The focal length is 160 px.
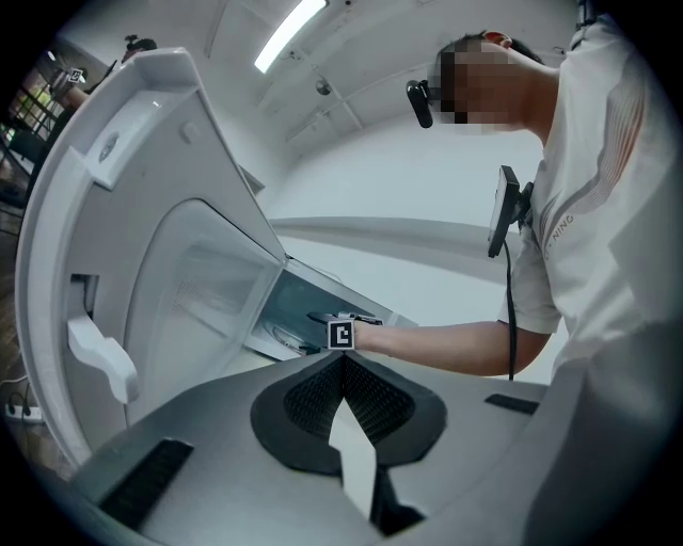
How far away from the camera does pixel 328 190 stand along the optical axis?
1.398m

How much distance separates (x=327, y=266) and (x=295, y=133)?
112.27 inches

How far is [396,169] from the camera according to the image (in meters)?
0.981

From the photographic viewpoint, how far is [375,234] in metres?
1.050

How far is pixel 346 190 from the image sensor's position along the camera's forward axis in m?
1.214

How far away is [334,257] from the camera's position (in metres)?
1.193

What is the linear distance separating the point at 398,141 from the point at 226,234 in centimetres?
164.9

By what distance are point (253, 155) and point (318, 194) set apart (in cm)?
212.6

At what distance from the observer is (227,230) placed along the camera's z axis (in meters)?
0.087

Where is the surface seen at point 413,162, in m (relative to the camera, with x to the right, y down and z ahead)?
(0.481, -0.749, 0.916)

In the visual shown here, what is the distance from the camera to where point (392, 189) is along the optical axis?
912 mm

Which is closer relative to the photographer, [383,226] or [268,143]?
[383,226]

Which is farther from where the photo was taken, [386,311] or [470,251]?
[470,251]

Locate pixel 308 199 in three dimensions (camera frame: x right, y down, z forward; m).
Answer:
(-0.344, -0.750, 1.551)

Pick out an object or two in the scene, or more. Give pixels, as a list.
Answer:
- open door (128,246)

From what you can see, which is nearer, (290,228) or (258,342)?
(258,342)

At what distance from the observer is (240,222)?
3.72 inches

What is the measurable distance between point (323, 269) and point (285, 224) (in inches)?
43.27
